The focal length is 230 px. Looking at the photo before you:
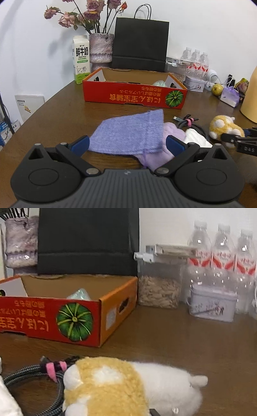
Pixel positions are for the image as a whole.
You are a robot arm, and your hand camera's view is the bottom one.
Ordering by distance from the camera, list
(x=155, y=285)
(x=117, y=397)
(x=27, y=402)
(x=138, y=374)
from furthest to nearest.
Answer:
(x=155, y=285)
(x=27, y=402)
(x=138, y=374)
(x=117, y=397)

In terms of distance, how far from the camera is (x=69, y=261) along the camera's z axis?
553mm

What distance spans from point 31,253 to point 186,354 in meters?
0.482

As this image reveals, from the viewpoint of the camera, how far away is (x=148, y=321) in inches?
17.51

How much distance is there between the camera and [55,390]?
8.66 inches

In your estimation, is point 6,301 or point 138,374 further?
point 6,301

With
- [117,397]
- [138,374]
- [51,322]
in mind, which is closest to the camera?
[117,397]

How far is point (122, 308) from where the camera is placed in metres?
0.407

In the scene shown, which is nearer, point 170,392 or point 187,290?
point 170,392

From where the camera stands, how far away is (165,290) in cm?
52.3

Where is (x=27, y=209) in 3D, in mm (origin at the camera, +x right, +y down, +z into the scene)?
(-260, -292, 539)

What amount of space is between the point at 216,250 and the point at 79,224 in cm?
34.0

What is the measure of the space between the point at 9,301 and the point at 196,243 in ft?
1.510

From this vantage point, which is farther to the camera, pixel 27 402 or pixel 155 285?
pixel 155 285

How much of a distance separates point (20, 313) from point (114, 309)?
0.495 feet

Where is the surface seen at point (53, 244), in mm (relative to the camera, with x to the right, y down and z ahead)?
(-187, -183, 556)

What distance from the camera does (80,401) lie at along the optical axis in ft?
0.336

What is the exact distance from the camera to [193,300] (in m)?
0.489

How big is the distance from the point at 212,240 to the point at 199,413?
0.490m

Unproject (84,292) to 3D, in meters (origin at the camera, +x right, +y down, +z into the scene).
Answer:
(-0.076, -0.036, 0.394)

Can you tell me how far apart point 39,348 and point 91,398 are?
0.781ft

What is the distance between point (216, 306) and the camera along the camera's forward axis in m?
0.477

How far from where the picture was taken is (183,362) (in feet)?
0.976
